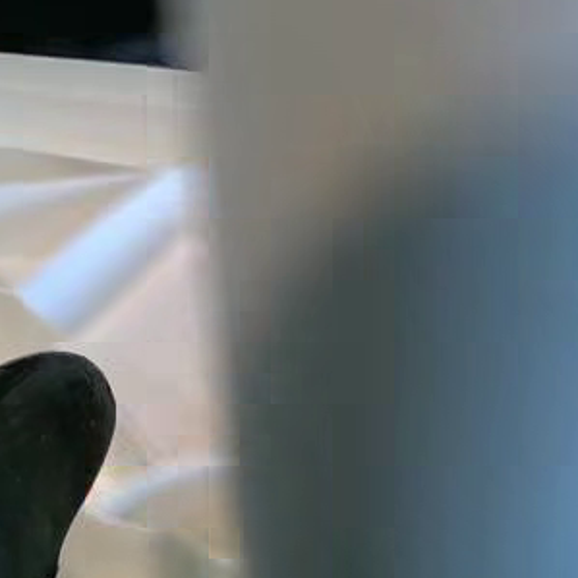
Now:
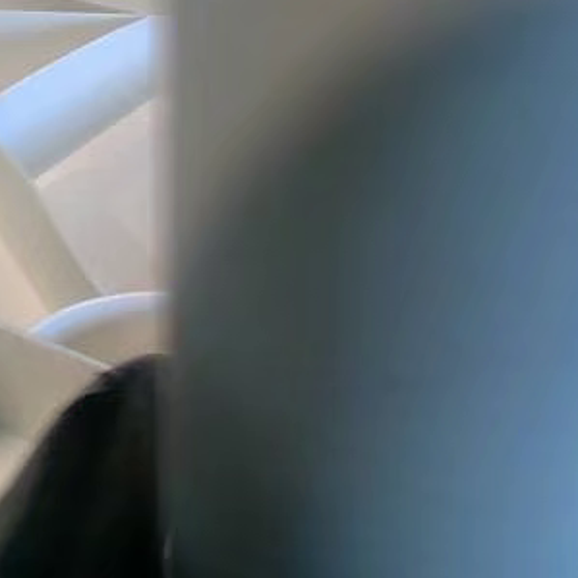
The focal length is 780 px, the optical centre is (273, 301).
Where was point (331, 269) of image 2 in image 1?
[366, 561]
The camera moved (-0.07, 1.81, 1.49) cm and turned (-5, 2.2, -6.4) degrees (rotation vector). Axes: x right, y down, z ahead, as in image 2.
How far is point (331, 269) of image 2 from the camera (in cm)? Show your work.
Match in image 1: (366, 561)
Lens distortion: small
With the camera's turn undone = (366, 561) rotated by (5, -2.2, 6.4) degrees = (309, 494)
Shift in y = 494 - 269 = 225 px
Pixels from centre = 494 - 301 = 193 px
Depth = (focal length · move down - pixels from centre · move ahead) / shift = (780 · 1.81 - 193 · 1.49) / 225 = (1411.8 - 287.57) / 225 = 1124.23 / 225 = 5.0 cm
